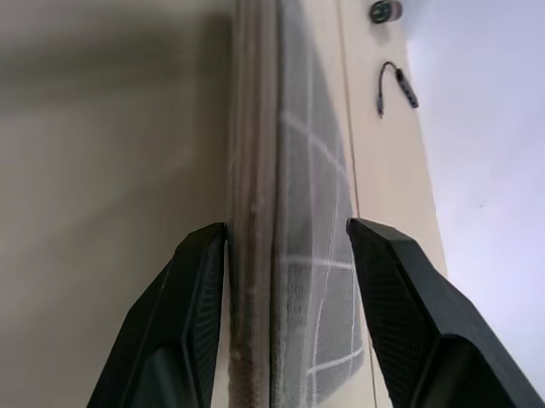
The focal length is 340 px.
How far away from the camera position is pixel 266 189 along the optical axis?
0.08 metres

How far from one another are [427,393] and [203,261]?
0.165 feet

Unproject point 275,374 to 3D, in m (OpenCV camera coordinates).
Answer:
(0.002, 0.041, 0.081)

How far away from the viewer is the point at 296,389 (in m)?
0.09

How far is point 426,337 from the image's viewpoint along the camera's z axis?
5.9cm

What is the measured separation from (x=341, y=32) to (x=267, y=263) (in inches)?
12.21

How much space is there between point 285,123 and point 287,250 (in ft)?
0.11

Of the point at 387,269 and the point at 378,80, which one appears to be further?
the point at 378,80

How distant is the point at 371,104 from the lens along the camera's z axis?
35.8 centimetres

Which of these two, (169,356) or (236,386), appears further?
(236,386)

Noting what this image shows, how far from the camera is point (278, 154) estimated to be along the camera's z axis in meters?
0.08

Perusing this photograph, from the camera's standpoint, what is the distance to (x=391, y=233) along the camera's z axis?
0.265 feet

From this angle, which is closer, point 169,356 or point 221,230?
point 169,356

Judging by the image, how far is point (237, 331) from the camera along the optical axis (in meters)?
0.08

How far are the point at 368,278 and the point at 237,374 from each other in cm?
4.0

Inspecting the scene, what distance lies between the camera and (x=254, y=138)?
3.31 inches

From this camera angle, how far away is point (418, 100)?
1.840 feet

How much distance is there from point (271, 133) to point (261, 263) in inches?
1.28

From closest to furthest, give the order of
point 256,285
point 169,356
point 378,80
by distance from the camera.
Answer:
point 169,356
point 256,285
point 378,80

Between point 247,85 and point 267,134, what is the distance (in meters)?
0.02

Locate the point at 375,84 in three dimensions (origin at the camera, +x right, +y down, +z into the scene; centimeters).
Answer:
(12.2, -13.6, 38.1)

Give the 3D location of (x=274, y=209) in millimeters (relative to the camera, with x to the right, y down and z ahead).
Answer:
(2, 1, 82)

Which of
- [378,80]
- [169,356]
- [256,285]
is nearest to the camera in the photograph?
[169,356]
